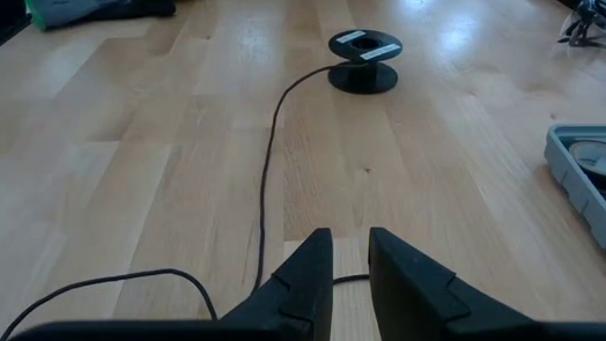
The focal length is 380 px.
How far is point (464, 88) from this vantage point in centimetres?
34.8

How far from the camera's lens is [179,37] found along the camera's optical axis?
45.3 centimetres

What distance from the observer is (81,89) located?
36.5 centimetres

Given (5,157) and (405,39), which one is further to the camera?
(405,39)

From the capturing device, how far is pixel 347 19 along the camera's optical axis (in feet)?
1.597

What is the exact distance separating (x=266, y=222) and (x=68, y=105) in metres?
0.234

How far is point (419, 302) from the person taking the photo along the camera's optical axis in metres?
0.066

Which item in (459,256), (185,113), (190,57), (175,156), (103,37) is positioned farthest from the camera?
(103,37)

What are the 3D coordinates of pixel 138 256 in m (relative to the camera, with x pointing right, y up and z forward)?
(-0.093, -0.049, 0.216)

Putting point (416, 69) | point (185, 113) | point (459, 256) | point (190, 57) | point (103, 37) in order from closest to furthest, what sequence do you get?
point (459, 256), point (185, 113), point (416, 69), point (190, 57), point (103, 37)

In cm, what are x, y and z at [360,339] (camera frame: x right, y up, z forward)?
(2.7, -8.0, 17.5)

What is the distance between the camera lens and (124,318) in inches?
7.36

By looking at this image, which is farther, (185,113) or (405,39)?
(405,39)

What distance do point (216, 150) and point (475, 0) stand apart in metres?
0.453

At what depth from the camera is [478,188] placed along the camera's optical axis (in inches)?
9.75

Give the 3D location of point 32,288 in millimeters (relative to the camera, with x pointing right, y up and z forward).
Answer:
(-143, -63, 202)

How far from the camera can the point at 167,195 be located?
25.2 cm

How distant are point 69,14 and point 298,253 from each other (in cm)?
53.8

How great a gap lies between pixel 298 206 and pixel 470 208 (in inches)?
4.27

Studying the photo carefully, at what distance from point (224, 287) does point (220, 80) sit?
231mm

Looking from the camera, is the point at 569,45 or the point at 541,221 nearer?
the point at 541,221

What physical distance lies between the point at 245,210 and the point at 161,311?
7.6 cm

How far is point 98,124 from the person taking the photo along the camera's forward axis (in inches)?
12.58
